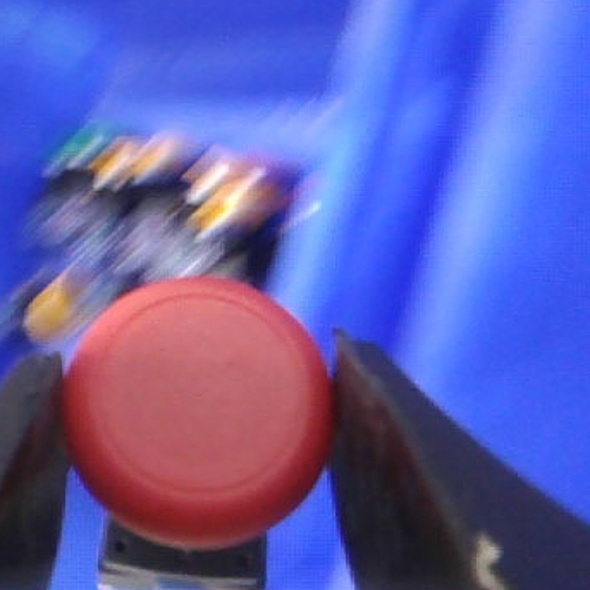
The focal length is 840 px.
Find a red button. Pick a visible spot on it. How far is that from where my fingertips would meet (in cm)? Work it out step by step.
Where the fingertips would meet: at (199, 410), depth: about 11.7 cm
Red button: at (200, 393), depth: about 10.1 cm
Ahead = object depth - fingertip depth = 10.1 - 11.7 = -1.6 cm
Right of the fingertips: about 0.0 cm
Down from the fingertips: about -0.7 cm
Straight-line distance = sqrt(ahead^2 + right^2 + down^2) = sqrt((-1.6)^2 + 0.0^2 + (-0.7)^2) = 1.7 cm
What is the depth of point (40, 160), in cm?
59.4
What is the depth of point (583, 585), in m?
0.063
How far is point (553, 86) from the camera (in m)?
0.206
